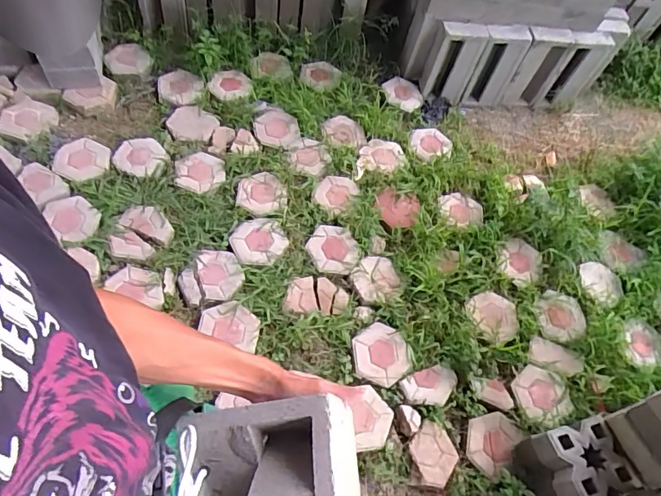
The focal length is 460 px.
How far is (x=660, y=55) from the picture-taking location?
2.284 metres

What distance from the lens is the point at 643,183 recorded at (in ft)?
6.130

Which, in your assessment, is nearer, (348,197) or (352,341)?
(352,341)

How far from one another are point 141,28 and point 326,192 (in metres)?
1.029

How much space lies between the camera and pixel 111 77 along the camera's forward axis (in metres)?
1.858

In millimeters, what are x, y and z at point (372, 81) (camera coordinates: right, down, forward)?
(189, -749, 2076)

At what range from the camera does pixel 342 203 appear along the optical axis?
1.776 metres

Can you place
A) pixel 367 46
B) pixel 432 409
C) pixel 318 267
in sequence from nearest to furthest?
pixel 432 409, pixel 318 267, pixel 367 46

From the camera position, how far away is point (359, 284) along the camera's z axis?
1.645 metres

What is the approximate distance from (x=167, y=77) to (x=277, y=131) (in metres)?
0.492

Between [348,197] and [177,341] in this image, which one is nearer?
[177,341]

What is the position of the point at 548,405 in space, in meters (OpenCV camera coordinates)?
(0.721, 0.519, 1.528)

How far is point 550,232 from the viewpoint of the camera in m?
1.753

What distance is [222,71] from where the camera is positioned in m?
1.914

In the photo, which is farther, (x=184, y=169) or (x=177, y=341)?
(x=184, y=169)

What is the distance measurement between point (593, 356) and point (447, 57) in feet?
4.356

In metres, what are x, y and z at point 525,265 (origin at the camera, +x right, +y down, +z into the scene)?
(0.735, 0.066, 1.747)

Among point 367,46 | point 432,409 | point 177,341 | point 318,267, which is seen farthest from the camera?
point 367,46

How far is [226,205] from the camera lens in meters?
1.710

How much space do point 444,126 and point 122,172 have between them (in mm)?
1367

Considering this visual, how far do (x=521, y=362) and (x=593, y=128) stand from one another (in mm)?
1220

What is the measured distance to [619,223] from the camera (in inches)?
72.39

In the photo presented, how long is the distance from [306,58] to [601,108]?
1.537 metres
